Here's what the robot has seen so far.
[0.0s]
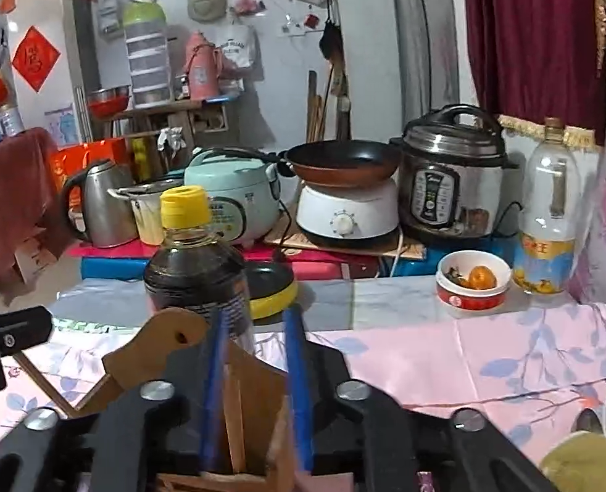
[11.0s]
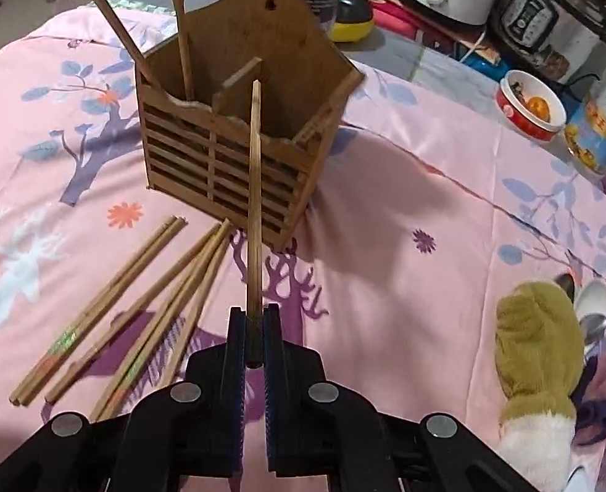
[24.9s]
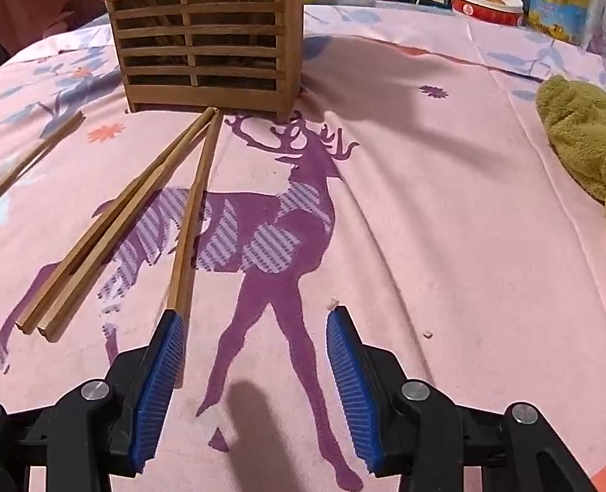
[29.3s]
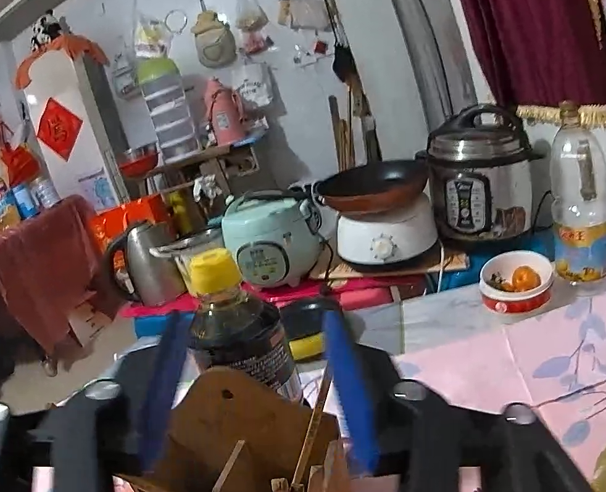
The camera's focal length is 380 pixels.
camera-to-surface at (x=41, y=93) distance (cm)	191.8
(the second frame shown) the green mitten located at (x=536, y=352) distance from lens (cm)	27.3
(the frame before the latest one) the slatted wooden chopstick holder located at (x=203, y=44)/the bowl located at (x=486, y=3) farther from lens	bowl
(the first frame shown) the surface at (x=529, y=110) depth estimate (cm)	68.5
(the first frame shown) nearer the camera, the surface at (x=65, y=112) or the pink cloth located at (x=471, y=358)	pink cloth located at (x=471, y=358)
